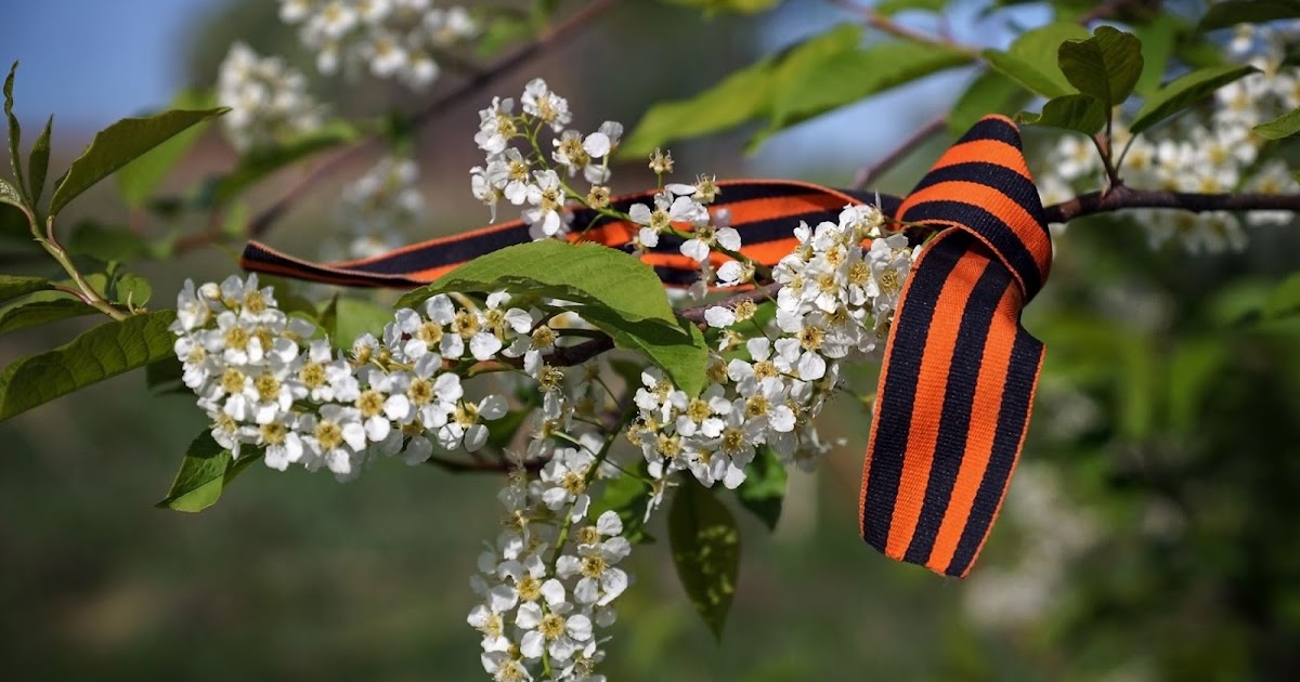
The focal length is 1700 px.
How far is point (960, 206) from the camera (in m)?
0.482
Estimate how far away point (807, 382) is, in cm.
47.7
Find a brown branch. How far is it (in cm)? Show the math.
Position in the image: (732, 301)
Edges: (681, 316), (780, 286)
Apparent span = √((780 − 681)² + (316 − 286)²) = 103 px
Actual span ≈ 3.0 cm
Distance = focal length × actual span / apparent span = 1700 × 3.0 / 103 = 49.5 cm
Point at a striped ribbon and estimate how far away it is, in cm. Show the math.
Position in the image: (930, 330)
Edges: (247, 246), (1040, 363)
Apparent span = √((1040 − 247)² + (363 − 246)²) = 802 px
Actual span ≈ 21.8 cm
Distance = focal length × actual span / apparent span = 1700 × 21.8 / 802 = 46.2 cm
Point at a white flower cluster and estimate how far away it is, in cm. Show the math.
Position in the image: (340, 388)
Edges: (184, 371), (531, 349)
Apparent span = √((531 − 184)² + (371 − 349)²) = 348 px
Actual span ≈ 9.3 cm
Distance = focal length × actual span / apparent span = 1700 × 9.3 / 348 = 45.4 cm
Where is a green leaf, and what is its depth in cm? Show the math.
Position in the image: (597, 297)
Edges: (467, 262), (703, 340)
Apparent span = √((703 − 467)² + (340 − 262)²) = 249 px
Actual span ≈ 6.7 cm
Distance = focal length × actual span / apparent span = 1700 × 6.7 / 249 = 45.7 cm
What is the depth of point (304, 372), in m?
0.453
